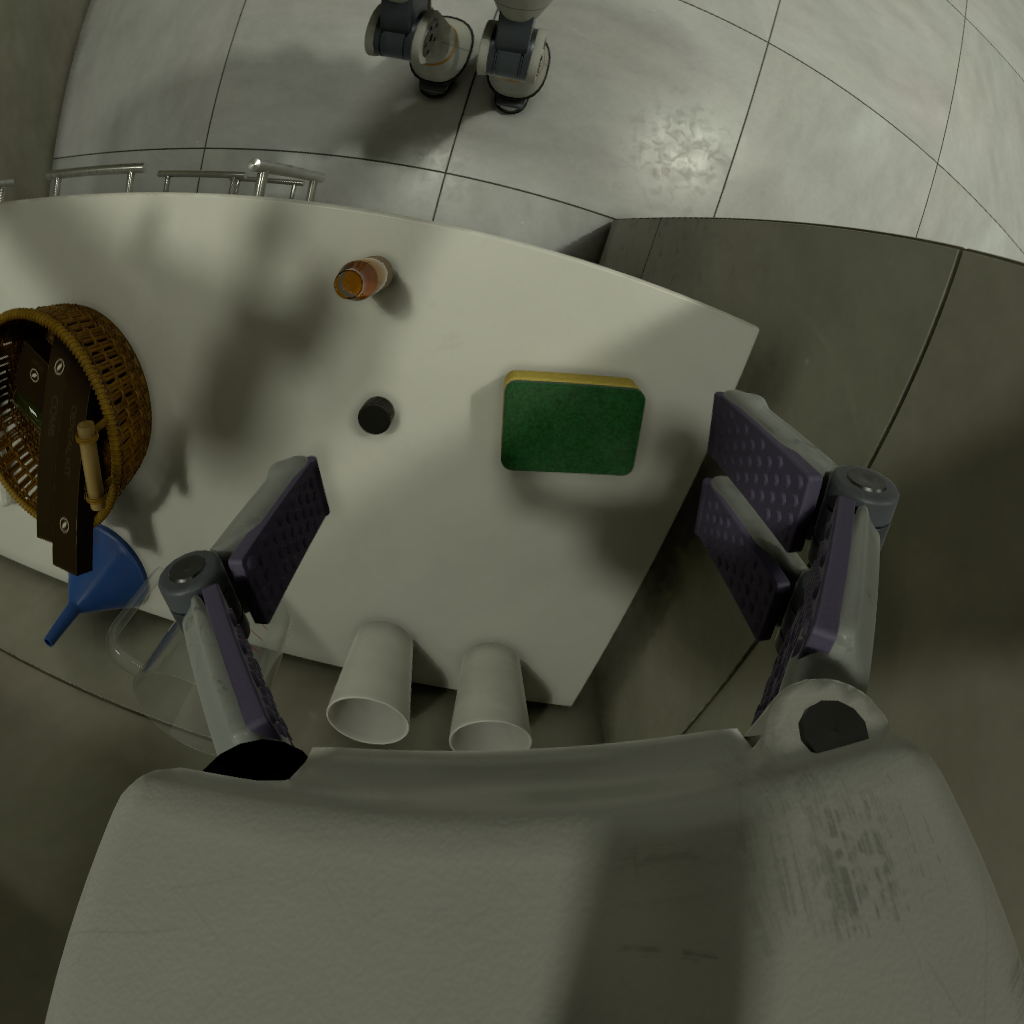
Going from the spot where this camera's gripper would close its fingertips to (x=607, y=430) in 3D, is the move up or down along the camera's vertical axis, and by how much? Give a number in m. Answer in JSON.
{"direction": "up", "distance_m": 0.048}

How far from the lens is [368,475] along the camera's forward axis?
386 mm

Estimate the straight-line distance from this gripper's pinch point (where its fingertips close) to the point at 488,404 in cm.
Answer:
23.9

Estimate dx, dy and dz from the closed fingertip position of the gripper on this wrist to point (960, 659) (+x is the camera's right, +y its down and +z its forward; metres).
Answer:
(0.204, 0.075, 0.028)

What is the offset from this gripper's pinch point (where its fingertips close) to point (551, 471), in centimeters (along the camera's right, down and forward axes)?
(2.7, -2.1, 22.2)

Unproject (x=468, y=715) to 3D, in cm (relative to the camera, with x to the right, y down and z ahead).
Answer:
(-3.7, 17.4, 40.7)

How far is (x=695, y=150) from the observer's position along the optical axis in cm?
89.3

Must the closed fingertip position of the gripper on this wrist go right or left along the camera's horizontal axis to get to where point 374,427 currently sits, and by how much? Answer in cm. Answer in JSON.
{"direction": "left", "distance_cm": 9.9}

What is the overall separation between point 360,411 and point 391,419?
0.023 meters

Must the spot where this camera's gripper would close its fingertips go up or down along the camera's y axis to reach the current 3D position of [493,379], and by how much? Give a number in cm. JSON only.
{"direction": "up", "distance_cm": 8.6}

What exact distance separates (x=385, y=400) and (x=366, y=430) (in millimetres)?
25

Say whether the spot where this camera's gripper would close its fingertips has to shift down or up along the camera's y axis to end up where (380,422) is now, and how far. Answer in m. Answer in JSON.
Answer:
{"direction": "up", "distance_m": 0.056}

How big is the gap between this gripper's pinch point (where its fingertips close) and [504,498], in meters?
0.270

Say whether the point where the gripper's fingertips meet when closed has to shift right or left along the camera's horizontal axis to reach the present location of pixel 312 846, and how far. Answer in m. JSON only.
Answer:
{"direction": "left", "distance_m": 0.016}

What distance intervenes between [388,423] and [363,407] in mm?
21

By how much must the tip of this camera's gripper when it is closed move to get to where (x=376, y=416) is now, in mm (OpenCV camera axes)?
(-96, -60, 213)

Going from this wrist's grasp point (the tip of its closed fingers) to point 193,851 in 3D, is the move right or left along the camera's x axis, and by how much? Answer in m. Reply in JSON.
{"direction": "left", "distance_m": 0.026}

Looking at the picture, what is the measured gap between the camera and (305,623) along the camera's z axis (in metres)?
0.472

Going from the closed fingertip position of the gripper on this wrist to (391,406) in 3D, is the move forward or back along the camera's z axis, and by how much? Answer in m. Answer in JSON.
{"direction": "forward", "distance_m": 0.222}

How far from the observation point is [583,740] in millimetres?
515
